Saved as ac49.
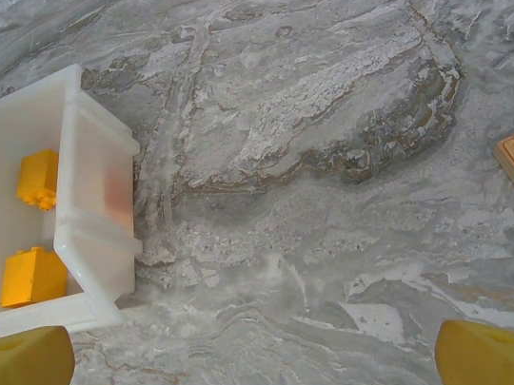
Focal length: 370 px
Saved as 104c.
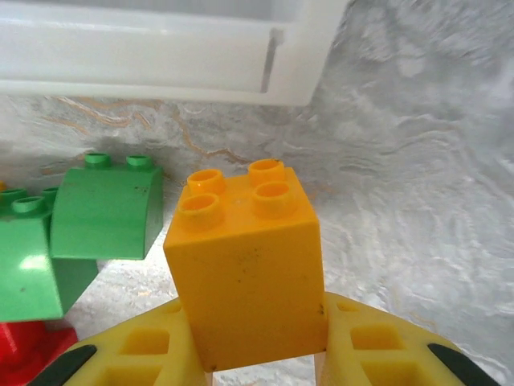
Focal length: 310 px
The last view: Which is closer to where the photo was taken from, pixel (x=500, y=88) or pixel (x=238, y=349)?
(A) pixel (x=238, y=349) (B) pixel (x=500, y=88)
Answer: (A)
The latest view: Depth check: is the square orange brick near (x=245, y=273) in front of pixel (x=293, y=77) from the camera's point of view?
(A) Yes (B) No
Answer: (A)
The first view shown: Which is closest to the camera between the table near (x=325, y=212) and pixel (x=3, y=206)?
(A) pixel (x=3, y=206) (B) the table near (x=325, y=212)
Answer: (B)
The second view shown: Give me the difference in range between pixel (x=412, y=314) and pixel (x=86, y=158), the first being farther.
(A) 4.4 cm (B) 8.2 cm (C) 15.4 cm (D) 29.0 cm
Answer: (A)
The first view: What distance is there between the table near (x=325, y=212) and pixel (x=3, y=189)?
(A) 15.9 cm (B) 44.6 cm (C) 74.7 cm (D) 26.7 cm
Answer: (D)
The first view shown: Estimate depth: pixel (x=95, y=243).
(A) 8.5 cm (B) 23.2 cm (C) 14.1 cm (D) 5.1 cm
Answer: (B)
